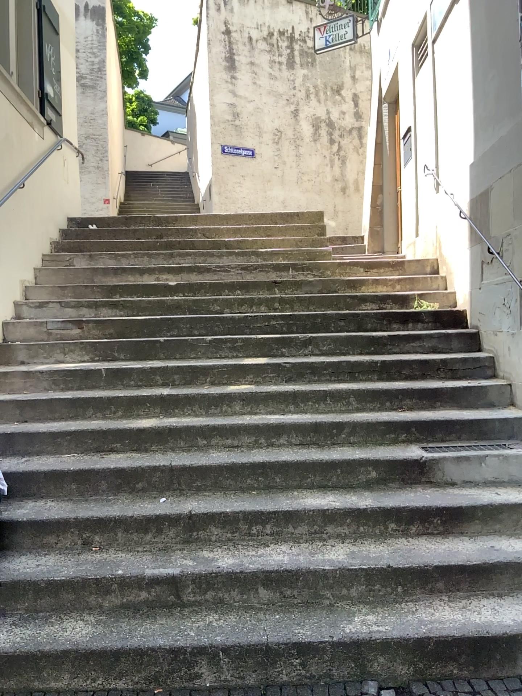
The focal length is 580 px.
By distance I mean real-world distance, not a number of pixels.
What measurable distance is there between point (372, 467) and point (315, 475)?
12.8 inches

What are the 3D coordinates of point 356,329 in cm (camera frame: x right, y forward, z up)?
(73, 451, 13)

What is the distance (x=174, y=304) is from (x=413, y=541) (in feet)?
9.62

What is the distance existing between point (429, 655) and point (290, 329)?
2.64 meters

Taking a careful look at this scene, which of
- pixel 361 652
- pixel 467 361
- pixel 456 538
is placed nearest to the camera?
pixel 361 652

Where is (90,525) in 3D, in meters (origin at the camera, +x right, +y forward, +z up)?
(-0.86, 2.91, -0.89)

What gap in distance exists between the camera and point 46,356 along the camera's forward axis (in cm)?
429

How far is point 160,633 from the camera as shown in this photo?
2.33 metres

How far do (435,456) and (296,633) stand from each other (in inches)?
55.0

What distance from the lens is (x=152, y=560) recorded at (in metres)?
2.68

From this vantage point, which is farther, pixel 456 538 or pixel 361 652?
pixel 456 538

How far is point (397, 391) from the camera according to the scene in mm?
3842

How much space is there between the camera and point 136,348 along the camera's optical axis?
14.3 feet

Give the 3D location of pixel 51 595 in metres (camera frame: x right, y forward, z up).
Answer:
(-0.94, 2.59, -1.11)

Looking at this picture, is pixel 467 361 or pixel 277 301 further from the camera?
pixel 277 301

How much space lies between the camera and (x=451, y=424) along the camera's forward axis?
358 centimetres

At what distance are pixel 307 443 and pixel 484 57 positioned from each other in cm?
288

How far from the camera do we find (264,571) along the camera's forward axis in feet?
8.61

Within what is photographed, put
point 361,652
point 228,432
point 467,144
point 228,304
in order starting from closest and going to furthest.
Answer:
point 361,652 → point 228,432 → point 467,144 → point 228,304

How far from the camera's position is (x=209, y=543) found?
110 inches

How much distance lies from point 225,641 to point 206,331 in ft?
8.46

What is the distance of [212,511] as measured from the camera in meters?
2.96

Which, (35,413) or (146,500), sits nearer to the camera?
(146,500)
